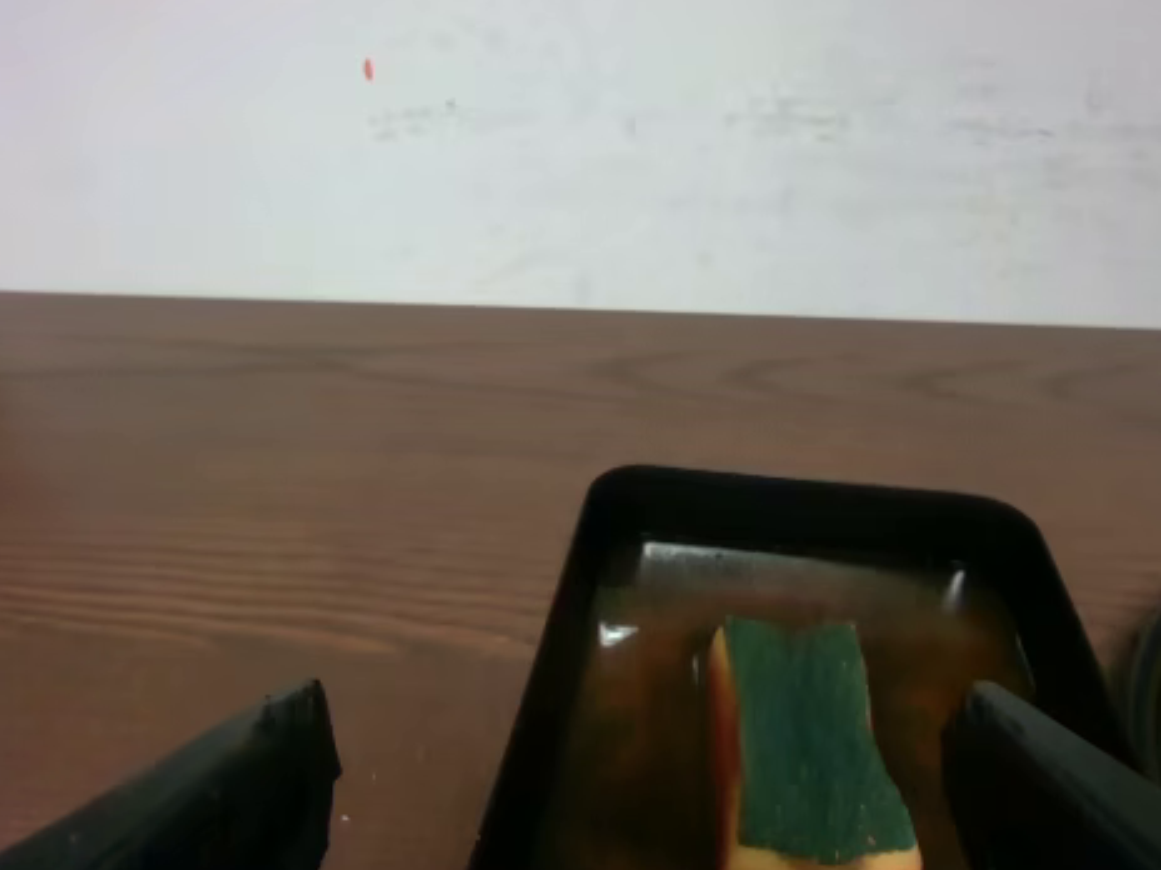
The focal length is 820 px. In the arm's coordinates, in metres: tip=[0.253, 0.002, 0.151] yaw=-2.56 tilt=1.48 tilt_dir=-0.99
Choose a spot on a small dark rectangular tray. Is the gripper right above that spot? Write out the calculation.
Small dark rectangular tray: pixel (704, 546)
Spot straight below the gripper: below the picture
Error right in the picture ≈ 0.034 m
Error up in the picture ≈ 0.226 m
Picture right, in the arm's axes = (cos(yaw), sin(yaw)) = (cos(-2.56), sin(-2.56)) = (-0.836, -0.549)
Picture up, in the arm's axes = (-sin(yaw), cos(yaw)) = (0.549, -0.836)
Move = error right · picture right + error up · picture up = 0.034 · (-0.836, -0.549) + 0.226 · (0.549, -0.836) = (0.096, -0.208) m
Target = tip + move = (0.253, 0.002) + (0.096, -0.208) = (0.349, -0.206) m
Length of the move = √(0.096² + (-0.208)²) = 0.229 m
Lined up (within 0.02 m)? 0.229 ≥ 0.02, so no
